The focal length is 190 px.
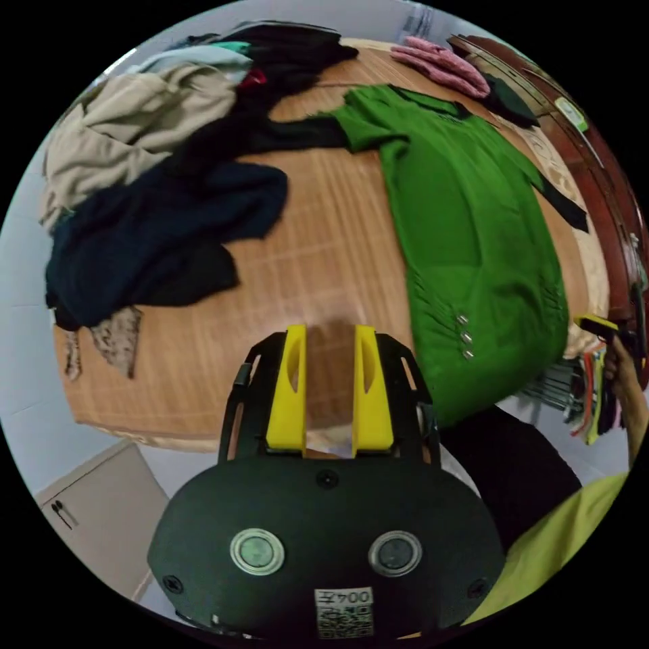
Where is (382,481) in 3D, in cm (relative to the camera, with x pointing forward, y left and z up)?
(4.3, -1.6, -4.4)

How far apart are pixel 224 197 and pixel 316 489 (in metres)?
0.293

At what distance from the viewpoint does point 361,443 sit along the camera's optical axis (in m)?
0.062

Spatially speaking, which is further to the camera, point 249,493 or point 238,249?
point 238,249

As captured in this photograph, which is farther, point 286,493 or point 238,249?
point 238,249

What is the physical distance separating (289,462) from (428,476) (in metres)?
0.043

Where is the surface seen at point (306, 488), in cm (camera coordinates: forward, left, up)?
(4.2, 0.6, -4.4)

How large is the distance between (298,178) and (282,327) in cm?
20.1

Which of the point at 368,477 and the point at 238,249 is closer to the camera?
the point at 368,477

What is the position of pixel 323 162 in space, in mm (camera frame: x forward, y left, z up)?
(206, 4, 237)

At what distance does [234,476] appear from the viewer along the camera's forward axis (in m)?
0.043

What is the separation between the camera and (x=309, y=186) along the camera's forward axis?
0.208 metres

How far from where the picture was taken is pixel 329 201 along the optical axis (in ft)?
0.691

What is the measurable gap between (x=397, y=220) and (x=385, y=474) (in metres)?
0.261

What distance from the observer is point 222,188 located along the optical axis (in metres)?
0.184

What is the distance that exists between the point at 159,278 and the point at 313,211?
0.706 ft

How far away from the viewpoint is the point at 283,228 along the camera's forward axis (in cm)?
21.0

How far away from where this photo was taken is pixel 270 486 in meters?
0.042

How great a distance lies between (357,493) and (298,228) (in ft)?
0.801

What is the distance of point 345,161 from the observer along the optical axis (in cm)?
20.7

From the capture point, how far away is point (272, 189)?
0.198 meters
